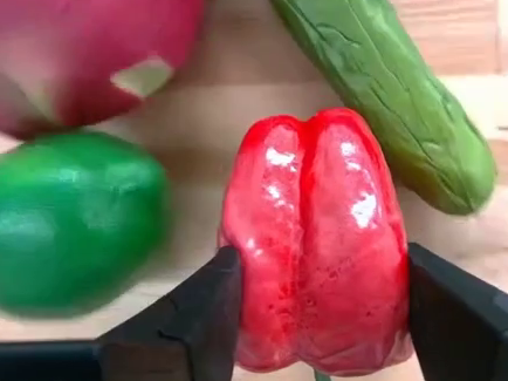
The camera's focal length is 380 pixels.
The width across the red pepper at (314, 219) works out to 4.3 centimetres.
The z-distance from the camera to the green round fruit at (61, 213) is 11.7 centimetres.
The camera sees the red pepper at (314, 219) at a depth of 9.8 centimetres.
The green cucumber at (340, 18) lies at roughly 12.9 centimetres from the camera.
